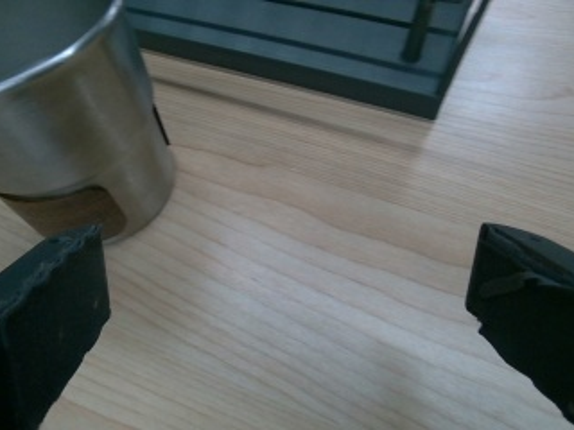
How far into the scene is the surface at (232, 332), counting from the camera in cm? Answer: I'd say 13.8 cm.
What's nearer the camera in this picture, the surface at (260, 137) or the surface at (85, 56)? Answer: I'd say the surface at (85, 56).
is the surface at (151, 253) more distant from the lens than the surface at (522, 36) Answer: no
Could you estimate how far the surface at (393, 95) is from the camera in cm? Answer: Its depth is about 18.7 cm.
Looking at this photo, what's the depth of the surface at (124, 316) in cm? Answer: The surface at (124, 316) sits about 14.2 cm away.
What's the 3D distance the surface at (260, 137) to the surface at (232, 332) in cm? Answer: Somewhere around 9.3 cm.
